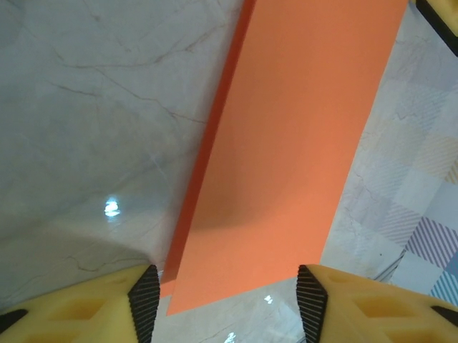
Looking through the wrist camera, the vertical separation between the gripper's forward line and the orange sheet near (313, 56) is seven centimetres up.
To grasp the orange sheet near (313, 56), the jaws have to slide right.
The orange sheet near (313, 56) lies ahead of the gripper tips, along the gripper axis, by four centimetres.
